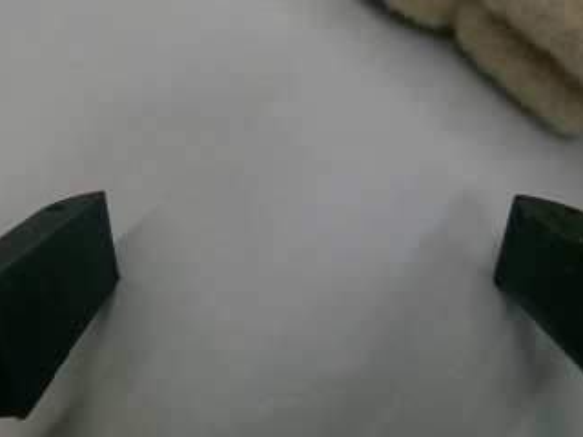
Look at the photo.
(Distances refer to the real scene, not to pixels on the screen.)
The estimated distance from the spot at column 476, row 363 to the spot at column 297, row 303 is 4 cm.
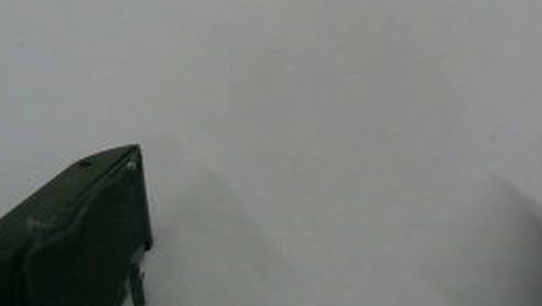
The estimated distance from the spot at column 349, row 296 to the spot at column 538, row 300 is 4 cm.
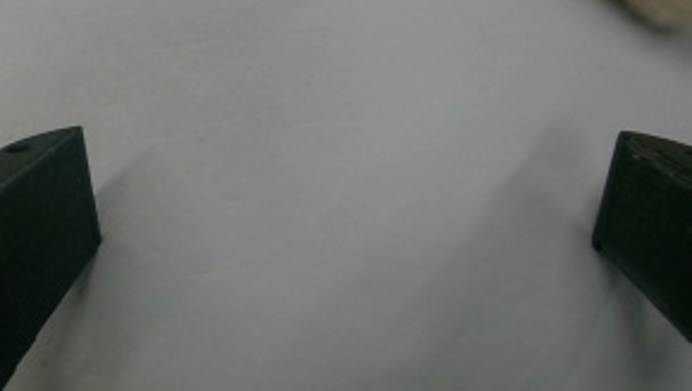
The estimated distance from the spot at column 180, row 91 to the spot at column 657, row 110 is 10 cm.
